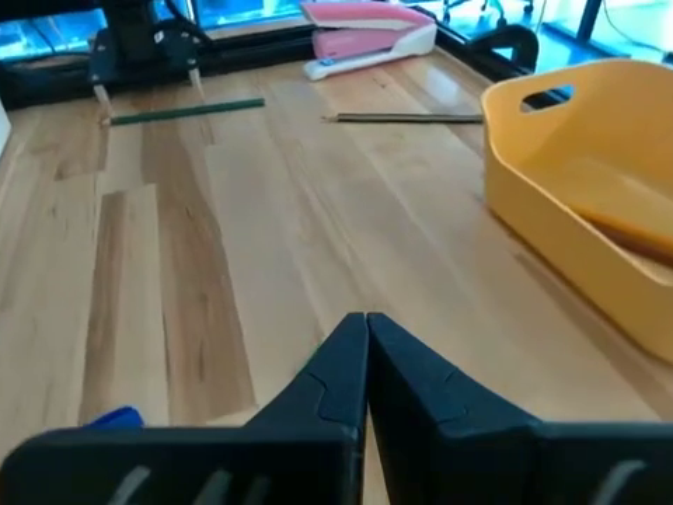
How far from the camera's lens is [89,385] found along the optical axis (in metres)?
0.24

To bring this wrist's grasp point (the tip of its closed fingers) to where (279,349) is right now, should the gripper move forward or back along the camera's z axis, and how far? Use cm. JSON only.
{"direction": "forward", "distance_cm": 14.3}

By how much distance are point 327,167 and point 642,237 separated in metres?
0.23

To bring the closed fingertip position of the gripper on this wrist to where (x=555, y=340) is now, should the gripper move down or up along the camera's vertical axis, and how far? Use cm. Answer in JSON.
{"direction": "down", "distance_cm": 3.0}

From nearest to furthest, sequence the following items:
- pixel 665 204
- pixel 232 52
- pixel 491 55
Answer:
pixel 665 204 < pixel 491 55 < pixel 232 52

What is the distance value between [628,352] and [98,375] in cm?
28.6

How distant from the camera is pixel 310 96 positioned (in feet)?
1.63

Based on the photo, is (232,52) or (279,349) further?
(232,52)

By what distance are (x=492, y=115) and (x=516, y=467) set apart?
30.4 centimetres

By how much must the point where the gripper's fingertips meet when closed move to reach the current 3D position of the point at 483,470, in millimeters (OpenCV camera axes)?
(7, 3, -64)

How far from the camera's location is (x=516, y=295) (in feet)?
0.91

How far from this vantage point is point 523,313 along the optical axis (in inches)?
10.48

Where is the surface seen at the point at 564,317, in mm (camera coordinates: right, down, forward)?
(131, 37, 262)

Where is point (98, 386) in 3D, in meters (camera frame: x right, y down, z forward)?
(-0.127, 0.071, 0.238)

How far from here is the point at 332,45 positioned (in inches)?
20.21

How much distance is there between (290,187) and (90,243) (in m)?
0.16

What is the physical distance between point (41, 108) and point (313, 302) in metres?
0.44

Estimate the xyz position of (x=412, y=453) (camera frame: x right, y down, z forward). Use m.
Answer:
(0.012, 0.030, 0.068)

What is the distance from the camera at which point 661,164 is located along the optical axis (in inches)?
12.95

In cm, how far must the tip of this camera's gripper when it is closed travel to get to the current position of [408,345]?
2.4

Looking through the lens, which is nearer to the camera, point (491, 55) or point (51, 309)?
point (51, 309)

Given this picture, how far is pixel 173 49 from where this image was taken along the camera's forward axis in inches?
21.05

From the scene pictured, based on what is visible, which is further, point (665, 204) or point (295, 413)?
point (665, 204)

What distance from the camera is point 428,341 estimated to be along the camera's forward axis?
0.25m

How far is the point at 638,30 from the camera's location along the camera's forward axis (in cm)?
302.3

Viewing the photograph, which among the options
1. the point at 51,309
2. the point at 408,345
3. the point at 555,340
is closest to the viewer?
the point at 408,345

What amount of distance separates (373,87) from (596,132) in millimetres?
240
